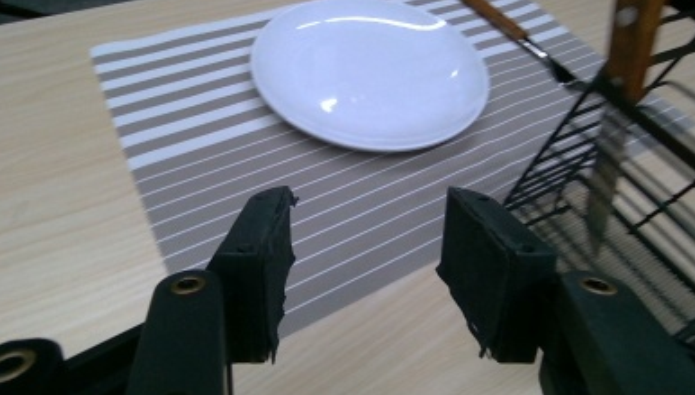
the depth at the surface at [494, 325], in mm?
79 millimetres
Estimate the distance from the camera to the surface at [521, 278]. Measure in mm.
74 millimetres
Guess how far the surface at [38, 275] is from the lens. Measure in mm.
220 millimetres
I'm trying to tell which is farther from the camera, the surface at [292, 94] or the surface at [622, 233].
the surface at [292, 94]
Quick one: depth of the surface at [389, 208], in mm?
271 millimetres
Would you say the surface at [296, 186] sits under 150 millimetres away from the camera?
no
